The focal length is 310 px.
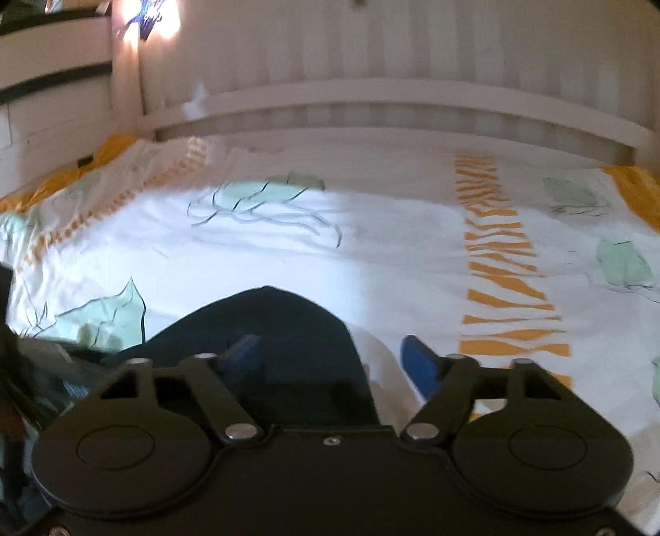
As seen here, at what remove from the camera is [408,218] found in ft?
1.383

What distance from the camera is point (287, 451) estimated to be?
51 millimetres

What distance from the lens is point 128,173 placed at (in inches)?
30.04

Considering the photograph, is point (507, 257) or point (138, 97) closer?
point (507, 257)

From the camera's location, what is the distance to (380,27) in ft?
2.027

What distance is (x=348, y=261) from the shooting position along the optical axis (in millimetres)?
329

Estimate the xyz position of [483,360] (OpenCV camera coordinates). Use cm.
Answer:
(11.2, 6.7, 20.8)

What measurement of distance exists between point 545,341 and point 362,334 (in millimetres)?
160

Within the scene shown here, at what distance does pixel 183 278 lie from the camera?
0.338 m

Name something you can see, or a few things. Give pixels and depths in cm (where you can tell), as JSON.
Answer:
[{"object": "bed sheet", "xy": [392, 247], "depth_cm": 35.5}, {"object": "white slatted headboard", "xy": [371, 103], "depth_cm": 74.2}, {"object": "garment", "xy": [268, 330]}, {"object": "bright light", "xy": [168, 20]}]

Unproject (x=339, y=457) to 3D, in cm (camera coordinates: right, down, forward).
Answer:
(0.1, 3.5, 5.0)

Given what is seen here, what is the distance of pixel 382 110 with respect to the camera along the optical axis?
2.428ft

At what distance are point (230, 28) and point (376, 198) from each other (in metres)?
0.831

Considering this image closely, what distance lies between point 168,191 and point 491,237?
2.339 feet

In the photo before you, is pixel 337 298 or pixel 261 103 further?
pixel 261 103

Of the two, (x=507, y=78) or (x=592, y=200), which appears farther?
(x=507, y=78)

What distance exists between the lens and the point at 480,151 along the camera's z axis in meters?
0.648

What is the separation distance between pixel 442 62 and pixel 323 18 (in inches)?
14.11
